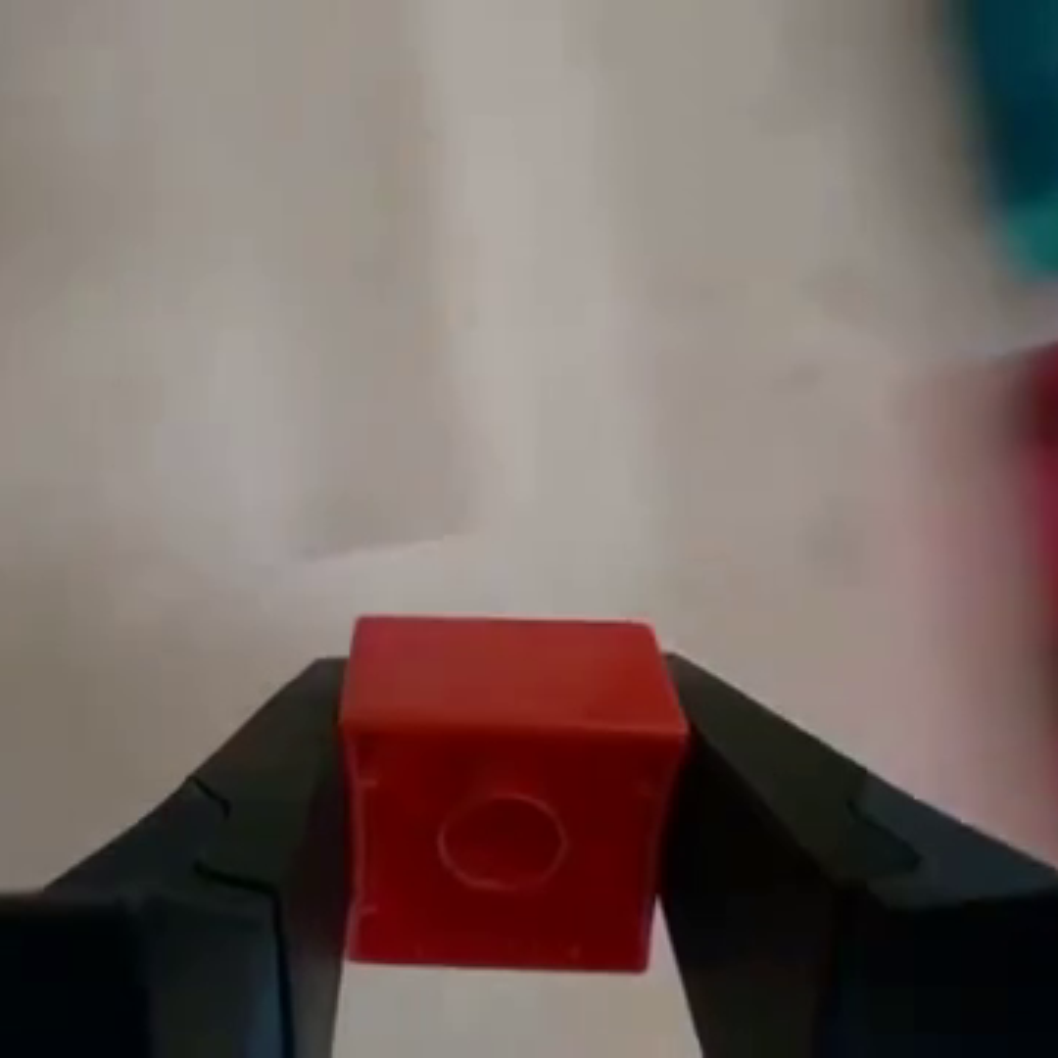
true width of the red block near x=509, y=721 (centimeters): 2.9
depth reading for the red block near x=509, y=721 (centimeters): 8.3
